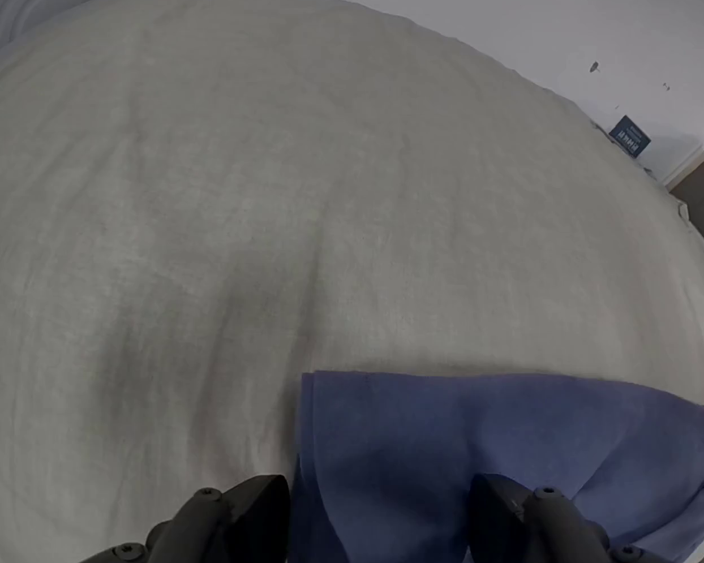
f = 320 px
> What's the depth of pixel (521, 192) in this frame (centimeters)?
25.8cm
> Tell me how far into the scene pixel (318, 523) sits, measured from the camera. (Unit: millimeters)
96mm
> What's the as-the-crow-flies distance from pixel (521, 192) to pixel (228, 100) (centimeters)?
25.2cm
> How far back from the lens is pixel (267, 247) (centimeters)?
14.8cm
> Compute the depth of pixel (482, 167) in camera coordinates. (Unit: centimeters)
25.6cm
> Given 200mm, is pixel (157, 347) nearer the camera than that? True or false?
true
